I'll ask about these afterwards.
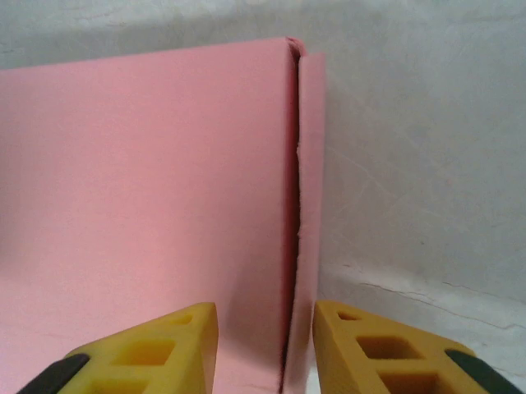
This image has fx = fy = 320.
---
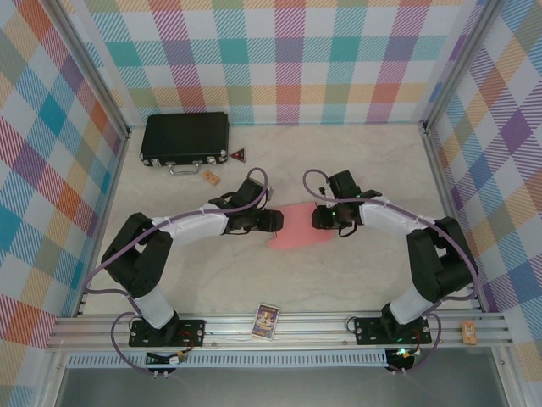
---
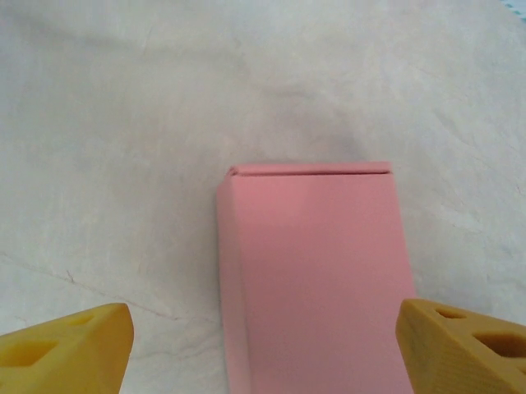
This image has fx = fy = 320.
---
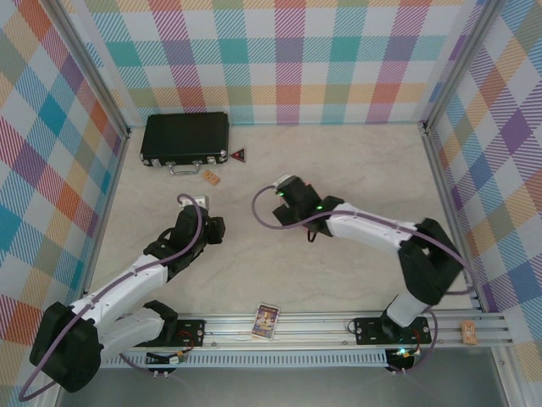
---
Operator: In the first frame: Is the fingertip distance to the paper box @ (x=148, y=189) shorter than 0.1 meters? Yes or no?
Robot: Yes
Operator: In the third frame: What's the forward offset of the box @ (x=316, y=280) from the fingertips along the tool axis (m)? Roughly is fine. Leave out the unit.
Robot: 0.06
